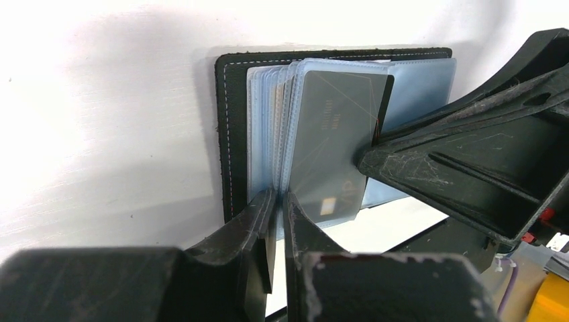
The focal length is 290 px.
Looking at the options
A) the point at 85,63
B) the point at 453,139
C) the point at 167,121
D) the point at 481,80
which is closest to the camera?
the point at 85,63

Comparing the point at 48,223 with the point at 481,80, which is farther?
the point at 481,80

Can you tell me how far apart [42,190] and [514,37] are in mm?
314

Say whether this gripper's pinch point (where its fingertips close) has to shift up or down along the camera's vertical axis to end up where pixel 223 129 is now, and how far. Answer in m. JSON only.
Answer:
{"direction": "up", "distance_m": 0.031}

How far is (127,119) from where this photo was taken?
0.109 meters

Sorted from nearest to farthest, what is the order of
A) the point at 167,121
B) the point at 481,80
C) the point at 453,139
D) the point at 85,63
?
the point at 85,63, the point at 167,121, the point at 453,139, the point at 481,80

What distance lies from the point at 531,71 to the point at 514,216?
0.238ft

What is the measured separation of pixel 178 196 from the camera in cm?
13.0

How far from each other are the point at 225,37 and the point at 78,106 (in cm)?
5.9

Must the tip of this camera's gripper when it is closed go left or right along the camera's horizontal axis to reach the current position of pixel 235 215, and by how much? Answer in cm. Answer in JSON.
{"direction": "left", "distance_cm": 2.2}

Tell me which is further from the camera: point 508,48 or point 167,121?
point 508,48

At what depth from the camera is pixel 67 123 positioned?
0.099 meters

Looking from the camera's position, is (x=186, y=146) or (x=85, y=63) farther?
(x=186, y=146)

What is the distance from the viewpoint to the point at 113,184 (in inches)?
4.50

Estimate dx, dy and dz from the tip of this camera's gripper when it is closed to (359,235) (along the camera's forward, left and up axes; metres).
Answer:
(0.068, -0.058, -0.037)

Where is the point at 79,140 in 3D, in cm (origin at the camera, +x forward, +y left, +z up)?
(10.3, 7.5, 0.9)

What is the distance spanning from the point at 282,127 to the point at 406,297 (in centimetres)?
10.8

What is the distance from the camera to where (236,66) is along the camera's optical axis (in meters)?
0.118

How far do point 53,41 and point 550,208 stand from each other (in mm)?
207

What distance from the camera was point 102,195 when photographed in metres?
0.114

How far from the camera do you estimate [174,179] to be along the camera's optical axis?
12.7 cm

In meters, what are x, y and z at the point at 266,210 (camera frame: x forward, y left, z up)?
(0.113, 0.009, -0.018)

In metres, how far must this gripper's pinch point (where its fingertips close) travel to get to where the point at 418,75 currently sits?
0.106

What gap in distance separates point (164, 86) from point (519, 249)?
0.569 m

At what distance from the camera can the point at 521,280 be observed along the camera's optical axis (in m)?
0.538

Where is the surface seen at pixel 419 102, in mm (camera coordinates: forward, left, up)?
(176, -80, 37)

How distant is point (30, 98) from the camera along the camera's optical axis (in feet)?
0.302
